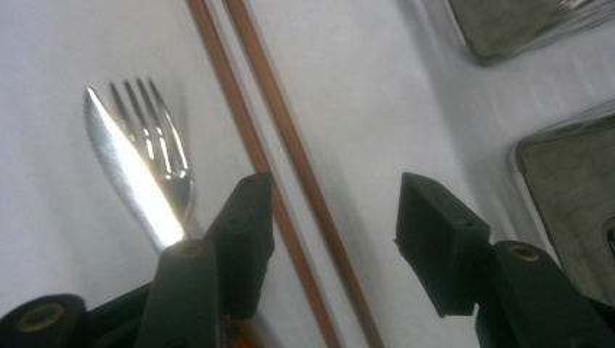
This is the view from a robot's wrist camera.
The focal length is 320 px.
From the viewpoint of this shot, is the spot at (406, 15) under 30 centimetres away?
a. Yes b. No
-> a.
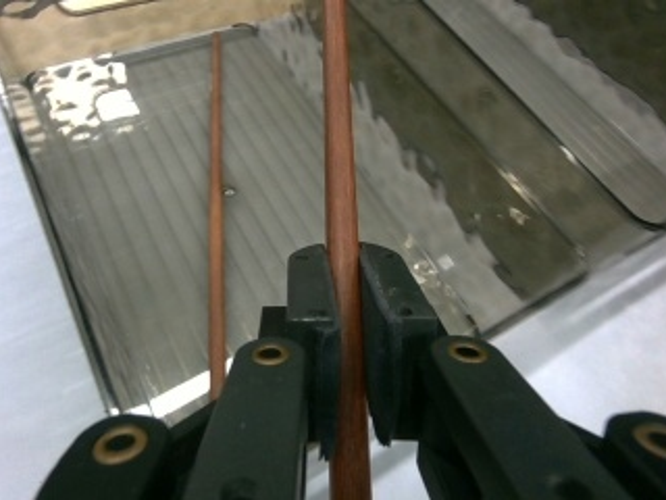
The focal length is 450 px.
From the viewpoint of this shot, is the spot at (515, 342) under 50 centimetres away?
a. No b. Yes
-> b.
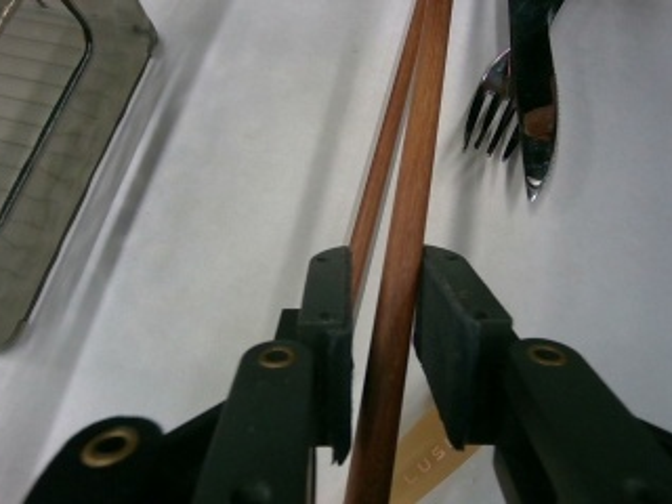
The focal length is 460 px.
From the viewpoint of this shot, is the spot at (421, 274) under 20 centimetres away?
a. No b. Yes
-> b.
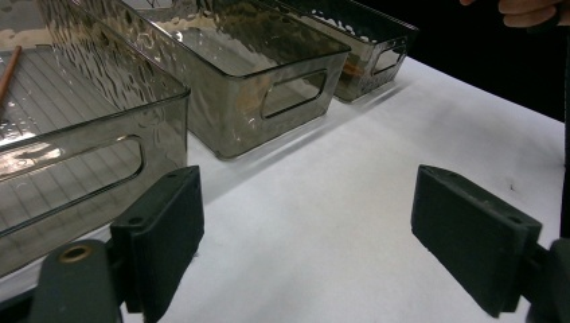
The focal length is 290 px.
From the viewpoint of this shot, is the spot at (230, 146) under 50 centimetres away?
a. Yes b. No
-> a.
